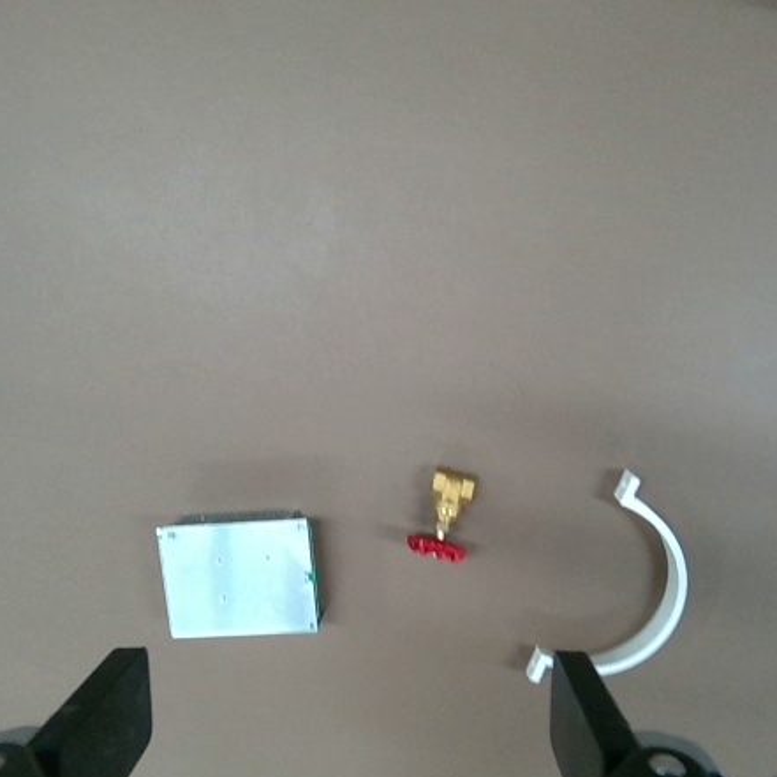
### right or left: where does the grey metal box at pixel (240, 575) have to go to get to the white curved clip?
1. left
2. right
2

### Suppose the fingers open to 30 cm. Is the grey metal box at pixel (240, 575) too wide to slip between them?
1. No
2. Yes
1

### Horizontally in the image, is the grey metal box at pixel (240, 575) on the left or the right of the red handle?
1. right
2. left
2

